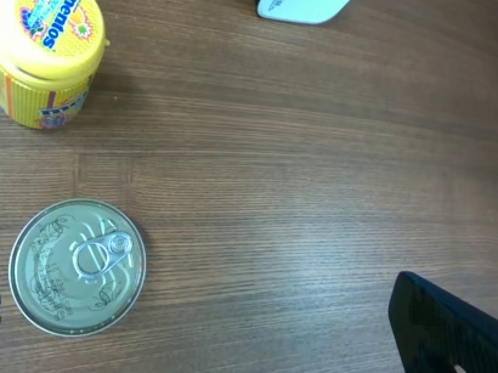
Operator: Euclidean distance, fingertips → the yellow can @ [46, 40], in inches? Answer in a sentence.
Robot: The straight-line distance between the gripper tips and the yellow can @ [46, 40] is 5.3 inches.
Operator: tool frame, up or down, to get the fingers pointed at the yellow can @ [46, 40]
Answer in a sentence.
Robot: In the gripper's frame, the vertical direction toward the yellow can @ [46, 40] is up.
